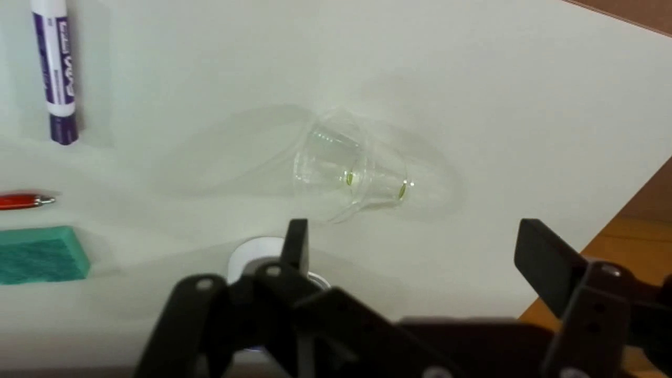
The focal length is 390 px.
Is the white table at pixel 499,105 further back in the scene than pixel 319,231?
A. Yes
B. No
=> B. No
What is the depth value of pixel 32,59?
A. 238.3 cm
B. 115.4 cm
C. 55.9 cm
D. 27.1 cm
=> D. 27.1 cm
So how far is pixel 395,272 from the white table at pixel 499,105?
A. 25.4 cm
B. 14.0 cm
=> A. 25.4 cm
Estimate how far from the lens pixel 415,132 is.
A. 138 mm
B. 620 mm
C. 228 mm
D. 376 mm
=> D. 376 mm
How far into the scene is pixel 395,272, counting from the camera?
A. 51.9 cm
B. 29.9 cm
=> A. 51.9 cm
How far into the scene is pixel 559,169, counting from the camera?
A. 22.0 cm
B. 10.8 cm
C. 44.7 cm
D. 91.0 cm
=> C. 44.7 cm
